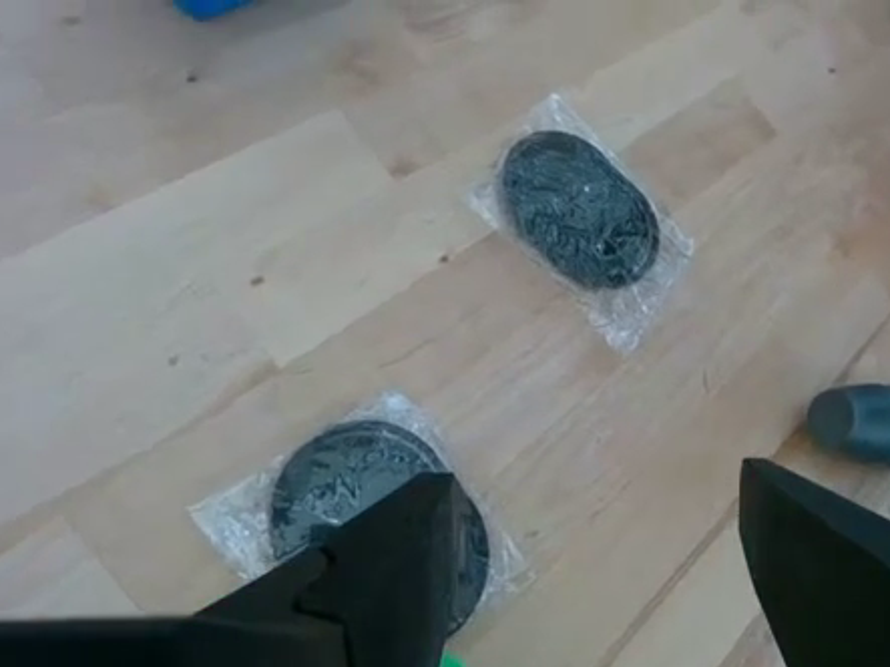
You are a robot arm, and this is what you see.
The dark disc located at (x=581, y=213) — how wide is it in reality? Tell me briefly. The dark disc located at (x=581, y=213): about 9.8 cm.
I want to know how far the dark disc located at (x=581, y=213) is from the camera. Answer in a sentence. That's 35.0 cm.
